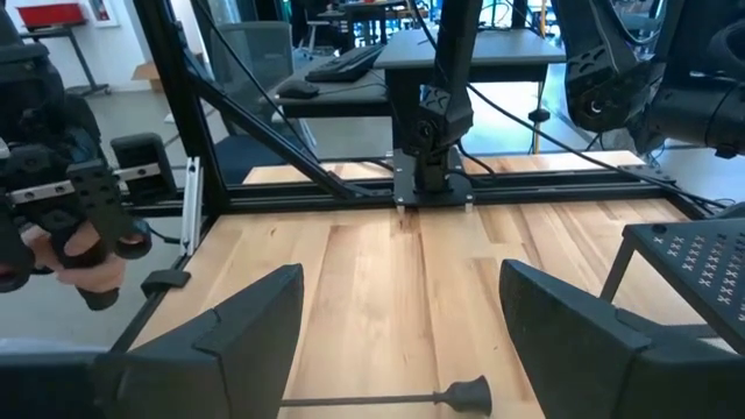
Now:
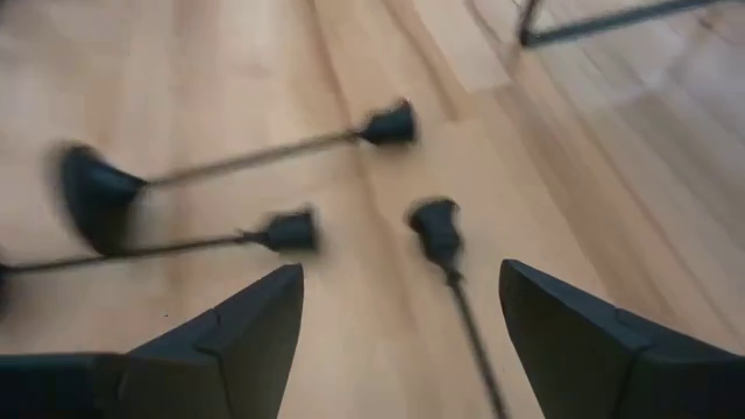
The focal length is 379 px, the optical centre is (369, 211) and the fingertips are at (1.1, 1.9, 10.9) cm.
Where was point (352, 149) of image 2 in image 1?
[435, 407]
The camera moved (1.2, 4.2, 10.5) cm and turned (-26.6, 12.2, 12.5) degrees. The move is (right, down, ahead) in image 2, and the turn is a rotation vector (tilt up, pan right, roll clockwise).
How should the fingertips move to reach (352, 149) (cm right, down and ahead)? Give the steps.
Same point in image 1: (435, 407)
Lens distortion: small
Corrected for the turn = (435, 407) rotated by (26.6, -12.2, -12.5) degrees = (368, 207)
Parallax in y = 207 − 149 = 58 px
Pixels from centre = 207 − 211 = -4 px
Depth = (focal length × move down − pixels from centre × move ahead) / parallax = (379 × 4.2 − (-4) × 10.5) / 58 = (1591.8 − (-42)) / 58 = 1633.8 / 58 = 28.2 cm
Right of the camera = (x − centre x) × depth / focal length = (352 − 369) × 28.2 / 379 = -1.3 cm
Down from the camera = (y − centre y) × depth / focal length = (149 − 211) × 28.2 / 379 = -4.6 cm
From the fingertips = (right, down, depth) − fingertips = (-1.3, -4.6, 28.2) − (1.1, 1.9, 10.9) = (-2.4, -6.5, 17.3) cm
If I closed now, would that point be between the fingertips? no
